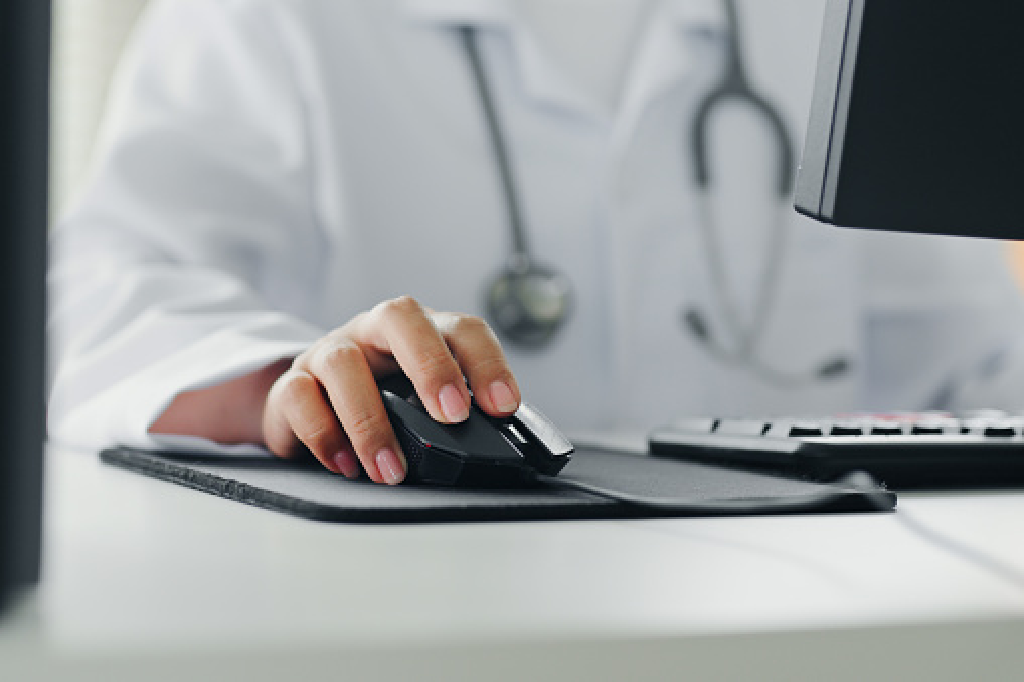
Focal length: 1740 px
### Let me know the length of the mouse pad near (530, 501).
31.3 centimetres

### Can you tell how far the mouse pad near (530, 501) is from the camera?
65.7 centimetres

